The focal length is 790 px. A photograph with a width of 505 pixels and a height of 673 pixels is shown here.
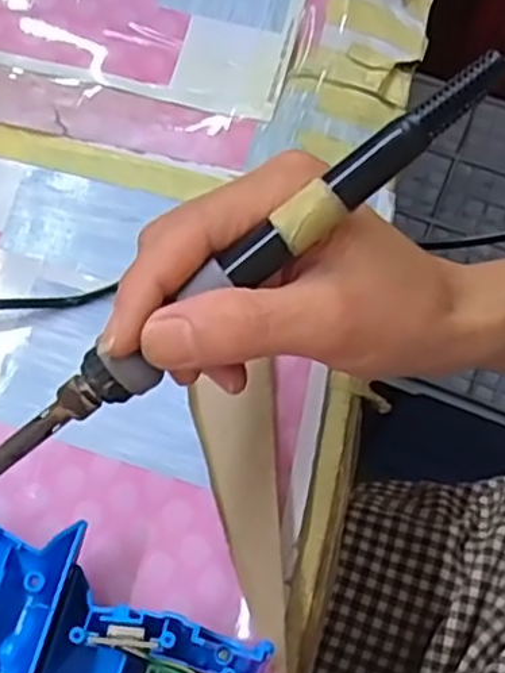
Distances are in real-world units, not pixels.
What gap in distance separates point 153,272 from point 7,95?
0.231 m

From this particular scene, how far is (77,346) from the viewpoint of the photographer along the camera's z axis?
0.353 m

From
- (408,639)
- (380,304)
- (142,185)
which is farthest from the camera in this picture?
(408,639)

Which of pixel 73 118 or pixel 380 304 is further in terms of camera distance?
pixel 73 118

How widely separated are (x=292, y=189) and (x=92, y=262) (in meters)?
0.158

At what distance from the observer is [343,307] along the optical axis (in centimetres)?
23.1

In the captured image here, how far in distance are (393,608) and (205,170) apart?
277mm

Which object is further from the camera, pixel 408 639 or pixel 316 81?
pixel 408 639

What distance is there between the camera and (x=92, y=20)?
0.428 m

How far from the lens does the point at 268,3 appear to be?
1.399 ft

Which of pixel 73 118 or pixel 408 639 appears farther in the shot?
pixel 408 639

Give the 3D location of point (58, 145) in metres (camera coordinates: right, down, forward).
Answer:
(-0.097, -0.094, 0.391)

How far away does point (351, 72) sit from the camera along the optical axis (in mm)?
426

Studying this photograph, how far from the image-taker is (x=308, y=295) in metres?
0.229

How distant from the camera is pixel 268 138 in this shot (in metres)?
0.405

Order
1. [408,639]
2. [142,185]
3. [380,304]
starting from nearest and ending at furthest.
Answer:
[380,304] < [142,185] < [408,639]

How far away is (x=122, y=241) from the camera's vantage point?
1.225 ft

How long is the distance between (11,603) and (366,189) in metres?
0.202

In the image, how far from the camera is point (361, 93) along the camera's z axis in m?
0.424

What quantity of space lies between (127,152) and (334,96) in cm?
11.3

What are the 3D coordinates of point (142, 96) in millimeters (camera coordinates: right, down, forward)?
(-58, -124, 413)

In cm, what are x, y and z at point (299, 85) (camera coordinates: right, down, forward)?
(2.3, -13.0, 41.9)

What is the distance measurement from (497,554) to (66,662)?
283 millimetres
